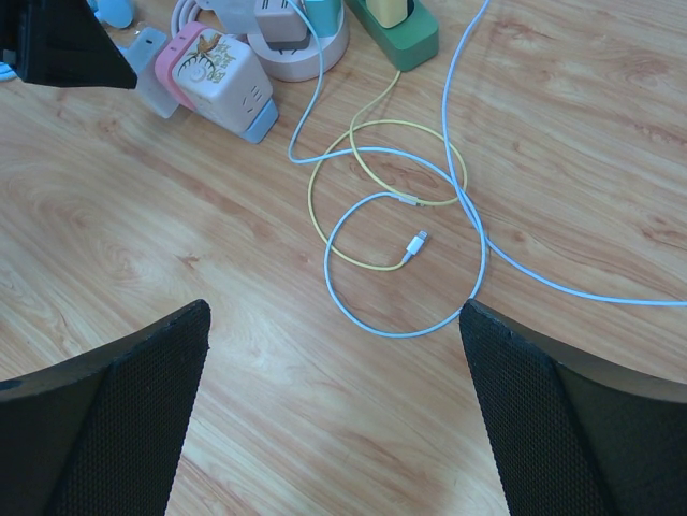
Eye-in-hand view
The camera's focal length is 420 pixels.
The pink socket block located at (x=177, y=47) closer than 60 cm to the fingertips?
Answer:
yes
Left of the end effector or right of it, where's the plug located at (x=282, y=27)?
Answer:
left
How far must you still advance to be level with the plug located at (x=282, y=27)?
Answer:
approx. 0.315 m
